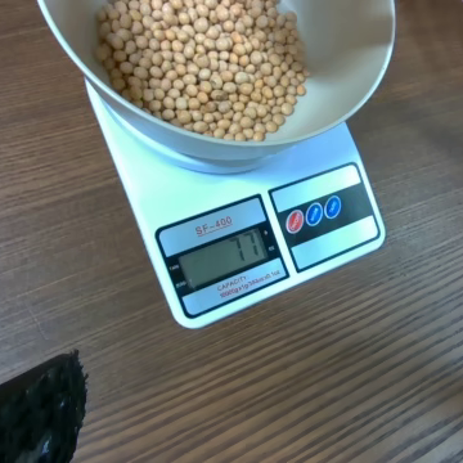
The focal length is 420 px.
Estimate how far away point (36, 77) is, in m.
0.253
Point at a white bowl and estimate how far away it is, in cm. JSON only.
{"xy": [345, 26], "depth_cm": 24.4}
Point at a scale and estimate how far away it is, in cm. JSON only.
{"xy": [251, 225], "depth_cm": 25.8}
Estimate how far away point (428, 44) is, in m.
0.356
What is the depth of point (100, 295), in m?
0.242
